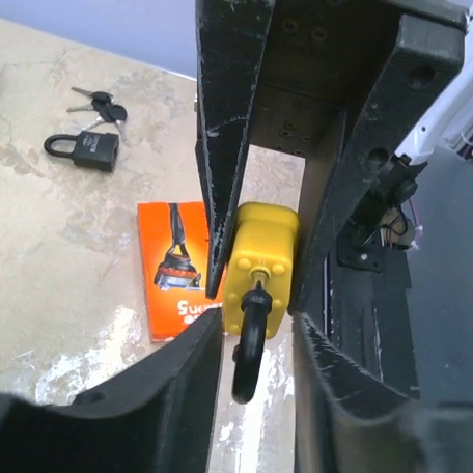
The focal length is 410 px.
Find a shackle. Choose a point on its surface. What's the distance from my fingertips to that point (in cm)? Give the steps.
Where the fingertips would meet: pixel (255, 319), depth: about 14.8 cm
Shackle: pixel (249, 342), depth: about 12.6 cm
Ahead = object depth - fingertip depth = 12.6 - 14.8 = -2.2 cm
Right of the fingertips: about -0.1 cm
Down from the fingertips: about 0.4 cm
Total distance = sqrt(ahead^2 + right^2 + down^2) = sqrt((-2.2)^2 + (-0.1)^2 + 0.4^2) = 2.2 cm
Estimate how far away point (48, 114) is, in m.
0.562
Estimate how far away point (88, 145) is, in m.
0.519
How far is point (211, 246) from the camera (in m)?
0.162
